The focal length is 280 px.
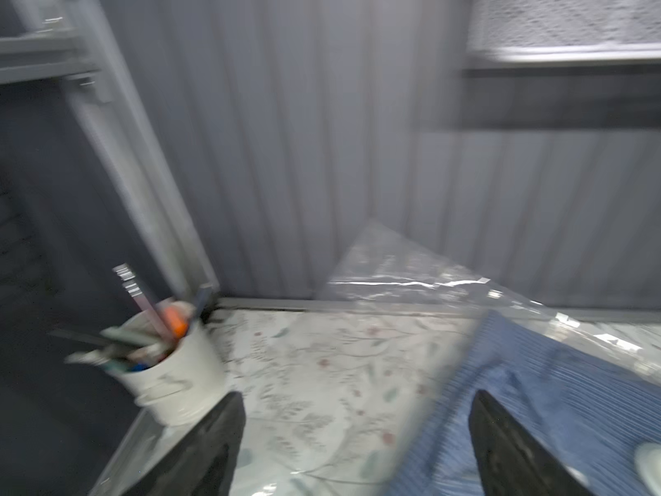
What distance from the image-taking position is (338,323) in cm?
46.4

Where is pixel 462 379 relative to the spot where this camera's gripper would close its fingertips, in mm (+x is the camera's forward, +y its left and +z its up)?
(231, -154, -101)

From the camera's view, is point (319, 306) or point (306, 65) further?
point (319, 306)

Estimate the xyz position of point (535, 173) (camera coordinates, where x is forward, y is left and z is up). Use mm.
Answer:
(343, -272, 93)

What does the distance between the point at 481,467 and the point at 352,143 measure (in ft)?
1.13

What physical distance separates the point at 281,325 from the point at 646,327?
582 millimetres

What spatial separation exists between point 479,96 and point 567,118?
10.8 cm

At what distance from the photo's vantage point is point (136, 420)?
1.291 feet

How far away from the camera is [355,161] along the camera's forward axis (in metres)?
0.38

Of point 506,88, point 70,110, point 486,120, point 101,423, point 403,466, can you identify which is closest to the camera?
point 403,466

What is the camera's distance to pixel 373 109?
0.34 m

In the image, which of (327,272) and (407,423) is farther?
(327,272)

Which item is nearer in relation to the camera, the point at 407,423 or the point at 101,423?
the point at 407,423

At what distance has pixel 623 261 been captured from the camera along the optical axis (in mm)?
387

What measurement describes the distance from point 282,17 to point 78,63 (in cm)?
23.0

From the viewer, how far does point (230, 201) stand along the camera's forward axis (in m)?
0.45

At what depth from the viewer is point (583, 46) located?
24.6 centimetres

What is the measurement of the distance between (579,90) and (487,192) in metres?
0.14

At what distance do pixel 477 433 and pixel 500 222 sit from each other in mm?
377

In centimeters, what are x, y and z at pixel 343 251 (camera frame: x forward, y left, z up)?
(46.5, -2.4, -0.5)

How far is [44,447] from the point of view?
319 millimetres

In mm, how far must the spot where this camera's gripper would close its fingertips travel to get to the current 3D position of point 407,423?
301

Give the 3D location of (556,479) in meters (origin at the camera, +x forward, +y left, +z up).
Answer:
(0.056, -0.049, -0.047)

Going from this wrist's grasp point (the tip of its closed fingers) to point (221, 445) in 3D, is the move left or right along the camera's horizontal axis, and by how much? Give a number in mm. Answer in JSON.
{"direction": "left", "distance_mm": 40}

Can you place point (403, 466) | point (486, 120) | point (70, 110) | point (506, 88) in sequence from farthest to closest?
point (70, 110) → point (486, 120) → point (506, 88) → point (403, 466)

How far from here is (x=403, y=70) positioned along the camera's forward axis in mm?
311

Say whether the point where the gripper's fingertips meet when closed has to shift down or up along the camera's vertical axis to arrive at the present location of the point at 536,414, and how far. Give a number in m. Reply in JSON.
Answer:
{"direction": "down", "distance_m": 0.114}
